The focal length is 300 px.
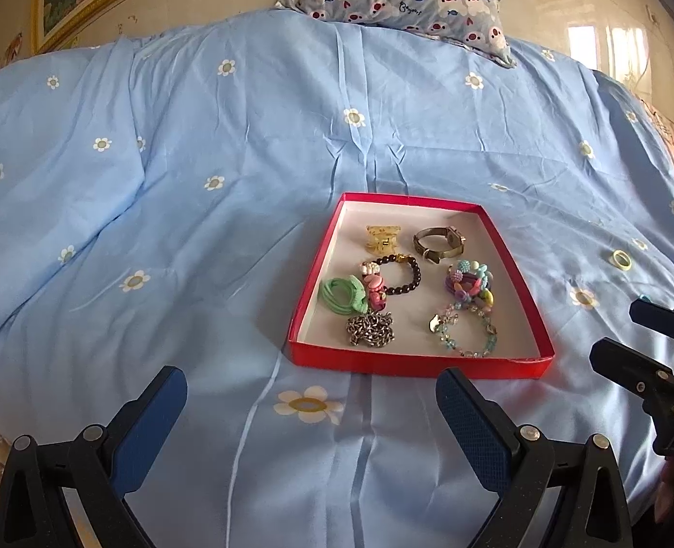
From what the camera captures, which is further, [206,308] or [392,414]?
[206,308]

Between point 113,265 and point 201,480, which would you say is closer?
point 201,480

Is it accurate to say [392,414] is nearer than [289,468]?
No

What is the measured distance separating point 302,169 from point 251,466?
0.54 m

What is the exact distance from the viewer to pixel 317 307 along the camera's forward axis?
27.6cm

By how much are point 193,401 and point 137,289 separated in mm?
225

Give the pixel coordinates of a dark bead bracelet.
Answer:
[402, 275]

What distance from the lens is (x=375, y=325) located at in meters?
0.25

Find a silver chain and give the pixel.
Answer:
(370,329)

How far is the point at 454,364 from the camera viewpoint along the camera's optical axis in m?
0.19

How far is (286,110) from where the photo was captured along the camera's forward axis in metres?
0.56

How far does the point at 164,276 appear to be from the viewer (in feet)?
1.15

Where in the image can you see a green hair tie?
[342, 296]

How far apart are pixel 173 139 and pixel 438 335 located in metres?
0.71

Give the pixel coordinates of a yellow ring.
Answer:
(621, 260)

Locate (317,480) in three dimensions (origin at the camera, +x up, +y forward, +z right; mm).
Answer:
(-113, 136, -9)

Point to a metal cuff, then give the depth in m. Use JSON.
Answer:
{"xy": [439, 244], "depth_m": 0.360}

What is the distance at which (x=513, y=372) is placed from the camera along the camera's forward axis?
19.0 cm

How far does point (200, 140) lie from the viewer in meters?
0.60

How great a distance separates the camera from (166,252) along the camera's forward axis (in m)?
0.40

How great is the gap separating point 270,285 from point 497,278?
0.801 feet

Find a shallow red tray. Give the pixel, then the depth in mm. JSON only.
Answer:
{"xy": [310, 284], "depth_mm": 269}

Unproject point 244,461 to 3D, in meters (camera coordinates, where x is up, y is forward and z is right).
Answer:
(-0.108, 0.141, -0.051)
